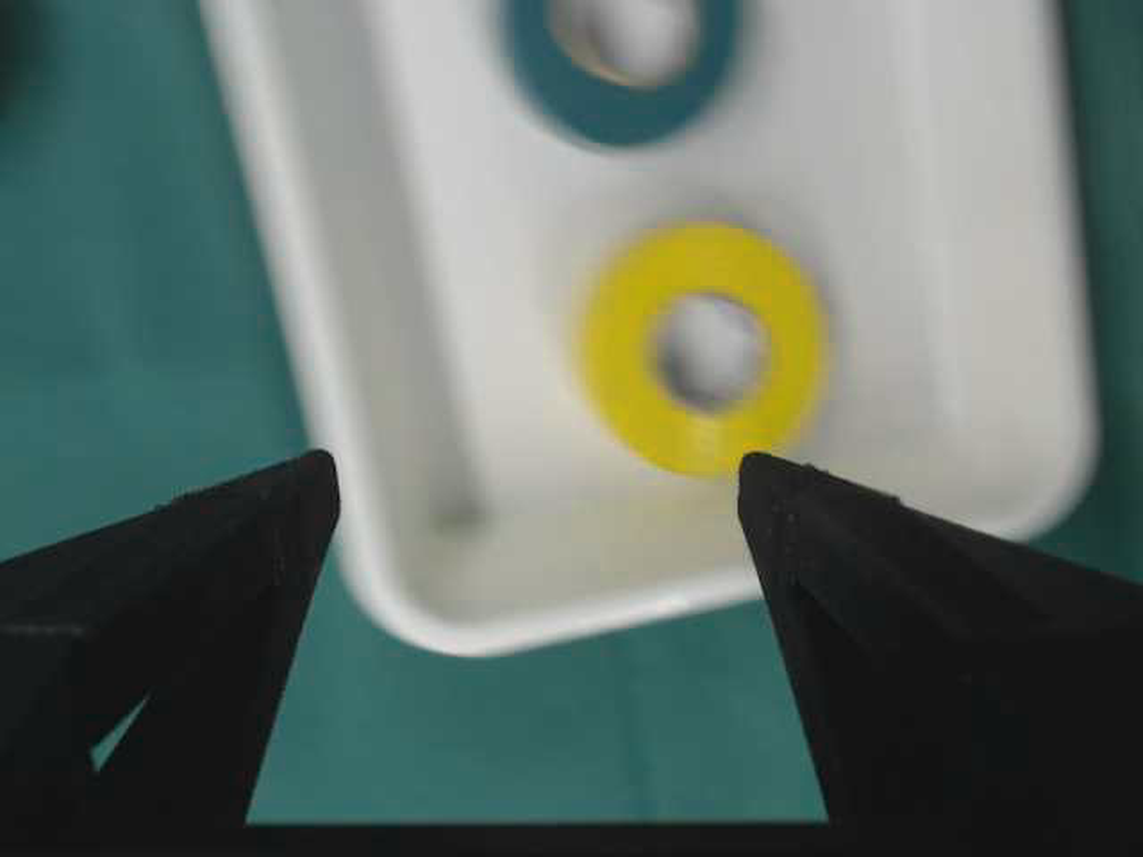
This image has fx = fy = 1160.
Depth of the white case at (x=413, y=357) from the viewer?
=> 33.9 cm
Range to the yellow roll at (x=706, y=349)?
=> 34.9 cm
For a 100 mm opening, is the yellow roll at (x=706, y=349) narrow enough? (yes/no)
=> Yes
